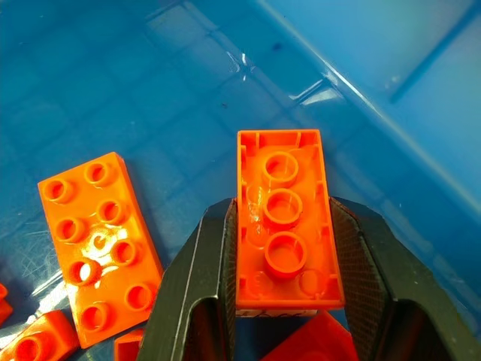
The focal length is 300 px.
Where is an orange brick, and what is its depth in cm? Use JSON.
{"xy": [110, 267], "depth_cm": 10.1}
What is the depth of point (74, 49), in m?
0.144
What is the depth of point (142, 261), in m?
0.102
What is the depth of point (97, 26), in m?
0.149
